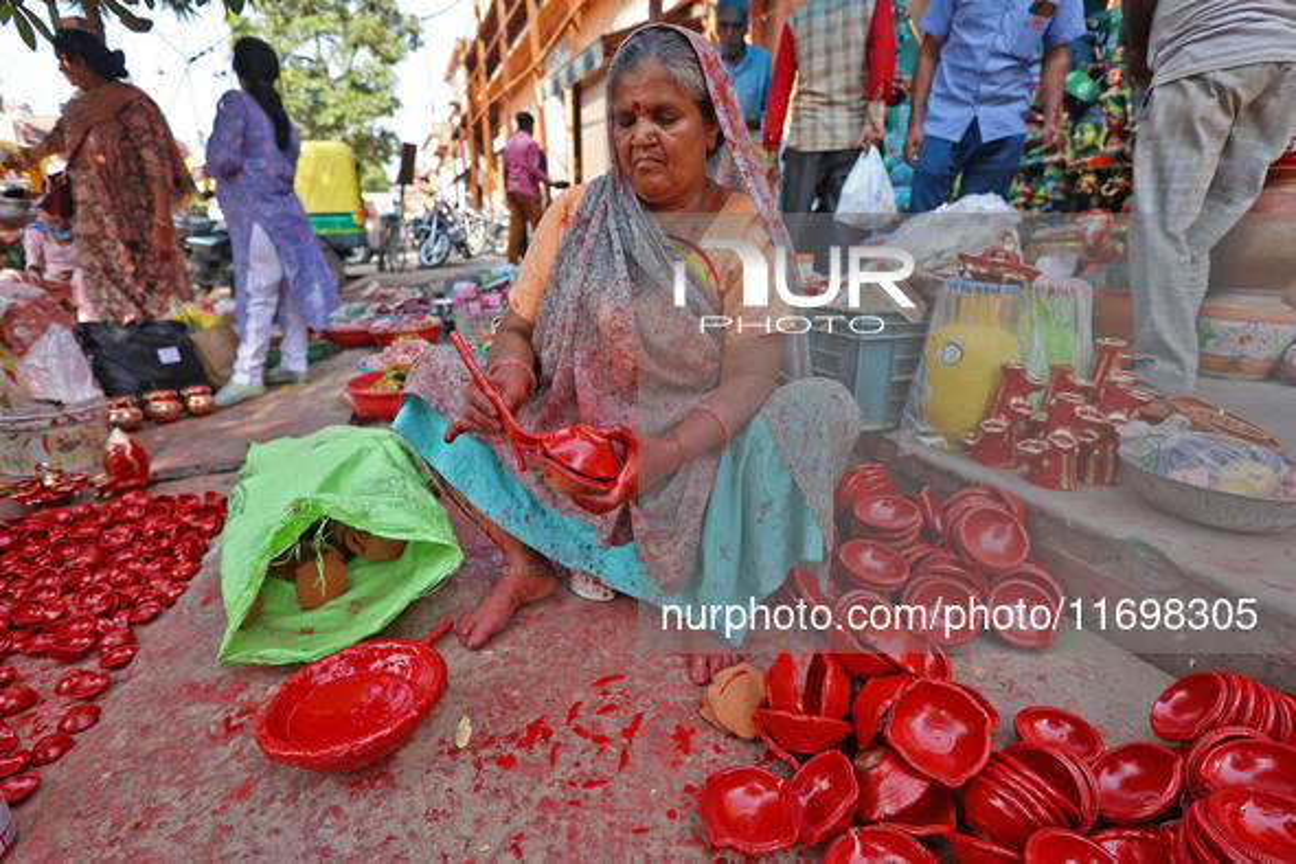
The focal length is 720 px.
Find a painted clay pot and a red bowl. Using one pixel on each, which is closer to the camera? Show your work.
Painted clay pot: pixel (939, 731), depth: about 75.4 cm
Red bowl: pixel (351, 705), depth: about 83.3 cm
Depths: 75.4 < 83.3
Answer: painted clay pot
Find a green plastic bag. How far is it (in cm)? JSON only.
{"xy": [340, 496], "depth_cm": 98.8}
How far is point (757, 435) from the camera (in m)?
0.906
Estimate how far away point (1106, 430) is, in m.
1.091
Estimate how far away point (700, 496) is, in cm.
90.7
